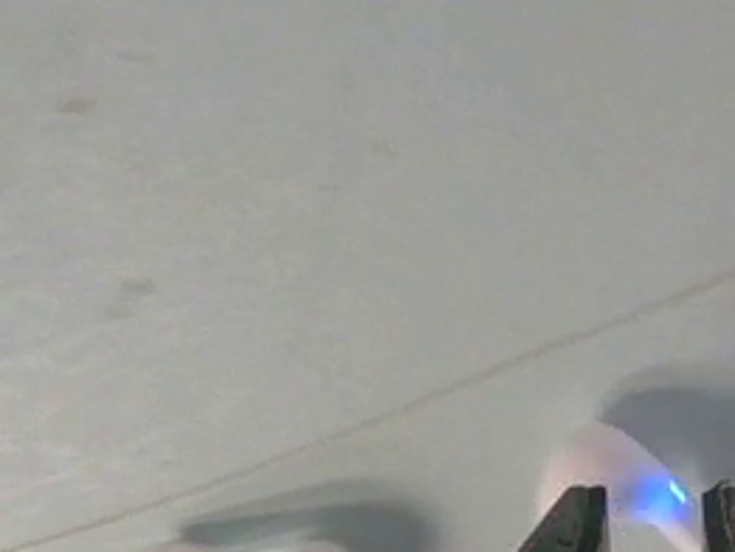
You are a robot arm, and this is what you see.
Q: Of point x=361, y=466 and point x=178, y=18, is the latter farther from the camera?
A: nope
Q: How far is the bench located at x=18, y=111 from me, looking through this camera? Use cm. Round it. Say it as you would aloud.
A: sixteen centimetres
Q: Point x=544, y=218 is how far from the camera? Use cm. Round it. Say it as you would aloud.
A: fifteen centimetres
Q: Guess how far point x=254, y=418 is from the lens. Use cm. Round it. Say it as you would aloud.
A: eighteen centimetres
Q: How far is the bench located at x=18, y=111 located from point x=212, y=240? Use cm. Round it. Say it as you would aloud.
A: three centimetres
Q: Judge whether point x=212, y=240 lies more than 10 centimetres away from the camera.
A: yep
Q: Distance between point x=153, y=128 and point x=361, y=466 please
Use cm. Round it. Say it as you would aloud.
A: five centimetres
